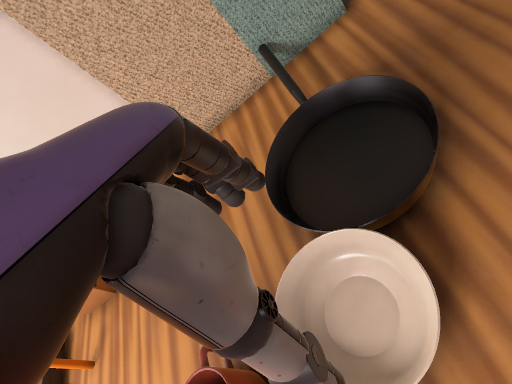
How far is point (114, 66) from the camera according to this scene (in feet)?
2.024

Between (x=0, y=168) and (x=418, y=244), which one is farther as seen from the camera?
(x=418, y=244)

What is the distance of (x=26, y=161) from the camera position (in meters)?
0.104

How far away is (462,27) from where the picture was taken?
19.56 inches

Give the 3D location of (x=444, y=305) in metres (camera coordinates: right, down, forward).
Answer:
(0.209, 0.126, 0.359)

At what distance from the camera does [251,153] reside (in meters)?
0.660

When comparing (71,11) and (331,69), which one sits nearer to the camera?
(71,11)

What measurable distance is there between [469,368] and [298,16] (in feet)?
2.093

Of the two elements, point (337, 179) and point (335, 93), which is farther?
point (335, 93)

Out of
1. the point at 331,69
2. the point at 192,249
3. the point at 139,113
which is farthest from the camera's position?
the point at 331,69

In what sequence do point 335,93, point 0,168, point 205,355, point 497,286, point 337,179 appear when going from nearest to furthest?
1. point 0,168
2. point 497,286
3. point 205,355
4. point 337,179
5. point 335,93

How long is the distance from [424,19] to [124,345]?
80.9cm

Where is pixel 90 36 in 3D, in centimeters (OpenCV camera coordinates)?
(-29.1, -27.4, 57.0)

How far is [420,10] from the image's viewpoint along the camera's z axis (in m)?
0.560

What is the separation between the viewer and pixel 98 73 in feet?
2.025

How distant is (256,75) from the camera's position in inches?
28.25

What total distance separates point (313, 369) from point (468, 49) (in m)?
0.507

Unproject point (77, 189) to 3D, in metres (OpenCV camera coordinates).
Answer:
(-0.059, -0.001, 0.106)

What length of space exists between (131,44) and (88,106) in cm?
17.0

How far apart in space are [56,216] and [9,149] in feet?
2.500

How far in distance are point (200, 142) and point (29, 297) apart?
0.165m

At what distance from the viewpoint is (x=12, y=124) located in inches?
25.82

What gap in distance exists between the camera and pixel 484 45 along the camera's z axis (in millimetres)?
463
